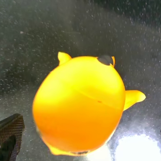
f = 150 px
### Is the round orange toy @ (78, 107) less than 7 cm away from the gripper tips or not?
yes

